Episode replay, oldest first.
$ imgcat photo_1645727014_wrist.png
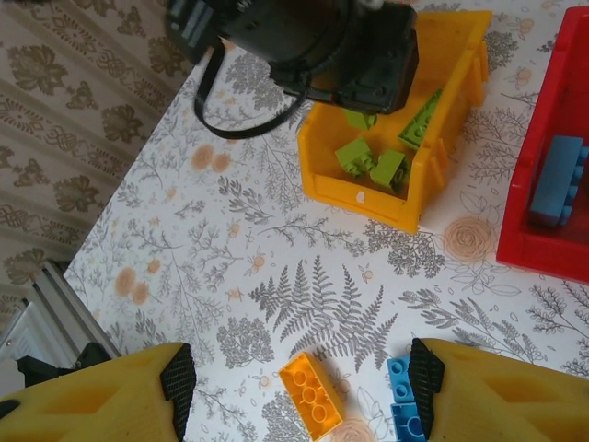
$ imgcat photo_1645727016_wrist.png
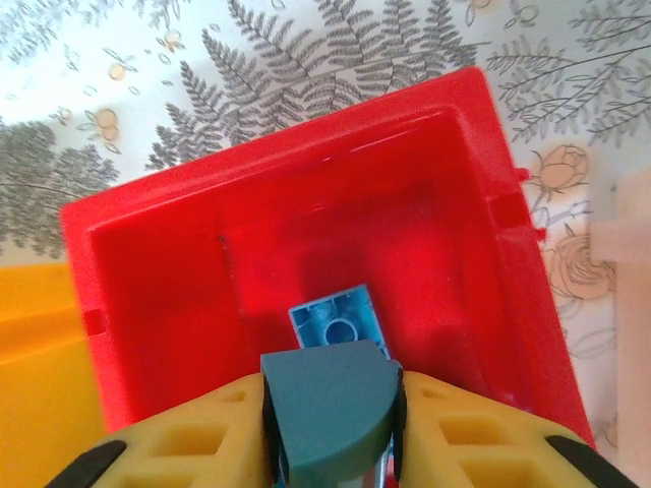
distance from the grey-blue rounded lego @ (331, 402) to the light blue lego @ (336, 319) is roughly 7.1 centimeters
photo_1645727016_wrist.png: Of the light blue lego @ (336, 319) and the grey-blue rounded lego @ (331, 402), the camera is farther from the light blue lego.
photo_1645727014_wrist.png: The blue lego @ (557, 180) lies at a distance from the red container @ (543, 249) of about 5.6 centimeters.
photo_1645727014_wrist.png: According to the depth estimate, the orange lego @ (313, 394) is 30.6 centimeters from the camera.
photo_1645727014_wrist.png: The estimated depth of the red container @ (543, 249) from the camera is 23.7 centimeters.
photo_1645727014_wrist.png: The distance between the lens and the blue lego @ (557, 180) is 25.5 centimeters.
